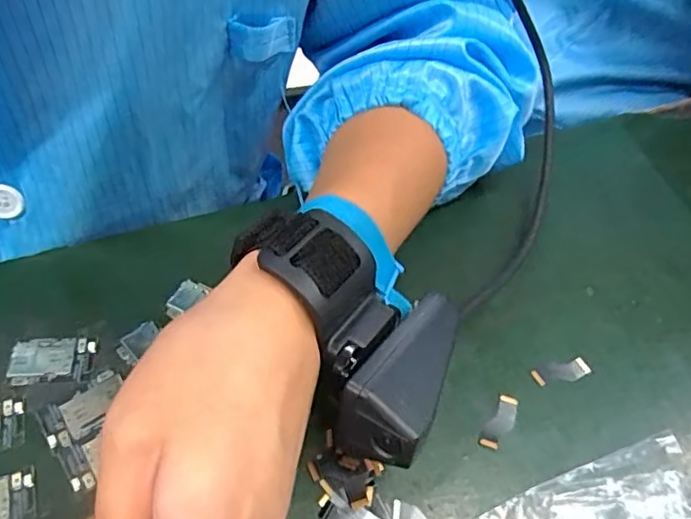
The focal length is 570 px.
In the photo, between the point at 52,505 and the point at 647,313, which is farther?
the point at 647,313

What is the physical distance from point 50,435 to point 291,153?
0.607 ft

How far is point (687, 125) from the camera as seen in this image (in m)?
0.38

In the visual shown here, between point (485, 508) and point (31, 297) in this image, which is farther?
point (31, 297)

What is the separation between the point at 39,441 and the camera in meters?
0.24

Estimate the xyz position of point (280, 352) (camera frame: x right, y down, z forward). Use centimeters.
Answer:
(-2.1, 3.1, 18.6)

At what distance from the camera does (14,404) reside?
0.25 metres

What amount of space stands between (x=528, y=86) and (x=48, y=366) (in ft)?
0.88

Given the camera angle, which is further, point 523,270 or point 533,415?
point 523,270

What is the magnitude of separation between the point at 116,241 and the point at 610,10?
49.3 cm

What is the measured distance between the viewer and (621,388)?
0.905 feet

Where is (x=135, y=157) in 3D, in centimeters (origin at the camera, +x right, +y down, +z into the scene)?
(-10.4, -5.1, 27.5)

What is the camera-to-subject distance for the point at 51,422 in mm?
244

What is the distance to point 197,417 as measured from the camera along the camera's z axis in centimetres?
16.0

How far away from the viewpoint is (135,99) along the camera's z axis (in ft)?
0.82

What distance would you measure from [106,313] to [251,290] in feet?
0.39

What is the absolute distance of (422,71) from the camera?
0.28 metres

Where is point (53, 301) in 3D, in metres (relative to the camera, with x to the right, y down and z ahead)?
(-0.146, 0.021, 0.275)

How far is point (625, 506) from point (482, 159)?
0.17 m

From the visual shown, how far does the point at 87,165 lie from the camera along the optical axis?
26.3cm

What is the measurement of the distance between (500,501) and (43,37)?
271mm

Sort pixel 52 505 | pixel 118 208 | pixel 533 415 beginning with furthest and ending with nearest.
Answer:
pixel 118 208
pixel 533 415
pixel 52 505

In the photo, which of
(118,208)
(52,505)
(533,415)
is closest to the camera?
(52,505)
